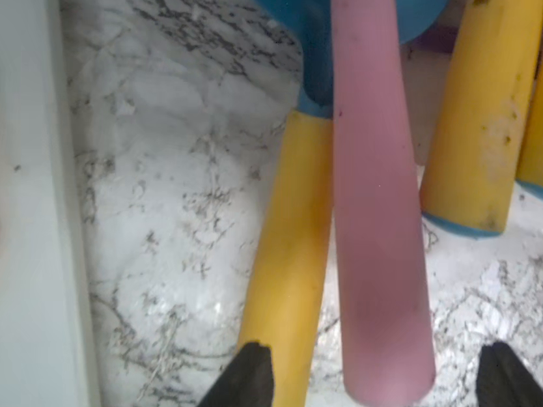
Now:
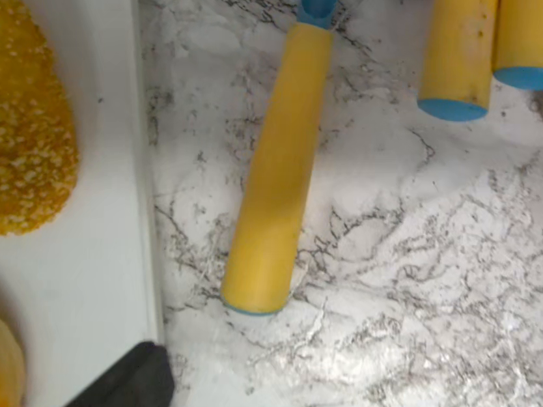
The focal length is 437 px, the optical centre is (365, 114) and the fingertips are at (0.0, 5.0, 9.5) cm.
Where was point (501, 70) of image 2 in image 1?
[527, 183]
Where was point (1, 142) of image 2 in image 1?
out of view
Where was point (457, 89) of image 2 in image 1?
[472, 211]
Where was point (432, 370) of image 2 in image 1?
out of view
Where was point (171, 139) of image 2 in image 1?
[113, 215]
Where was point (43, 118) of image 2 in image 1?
out of view
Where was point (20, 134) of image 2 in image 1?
out of view
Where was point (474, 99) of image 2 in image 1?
[491, 225]
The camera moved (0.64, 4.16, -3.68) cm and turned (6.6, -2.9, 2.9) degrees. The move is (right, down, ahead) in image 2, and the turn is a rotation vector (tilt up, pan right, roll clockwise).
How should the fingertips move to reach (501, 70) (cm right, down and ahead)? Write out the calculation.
Match in image 1: (527, 183)
Lens distortion: small
Corrected for the turn = (527, 183) rotated by (-6.6, 2.9, -2.9) degrees = (562, 228)
Parallax in y = 228 - 70 = 158 px
Pixels from centre = 228 - 114 = 114 px
Depth = (focal length * move down - pixels from centre * move ahead) / parallax = (437 * 4.16 - 114 * (-3.68)) / 158 = (1817.92 - (-419.52)) / 158 = 2237.44 / 158 = 14.2 cm
Right of the camera = (x - centre x) * depth / focal length = (501 - 365) * 14.2 / 437 = 4.4 cm
Down from the camera = (y - centre y) * depth / focal length = (70 - 114) * 14.2 / 437 = -1.4 cm
From the fingertips = (right, down, depth) - fingertips = (4.4, -1.4, 14.2) - (0.0, 5.0, 9.5) = (4.4, -6.4, 4.7) cm
Between the fingers? no
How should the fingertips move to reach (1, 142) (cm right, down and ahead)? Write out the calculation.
Match in image 1: out of view, so can't triangulate
Depth: about 14.4 cm
Right of the camera: about -12.1 cm
Down from the camera: about 0.8 cm
From the fingertips = (right, down, depth) - fingertips = (-12.1, 0.8, 14.4) - (0.0, 5.0, 9.5) = (-12.1, -4.2, 4.9) cm
Between the fingers? no
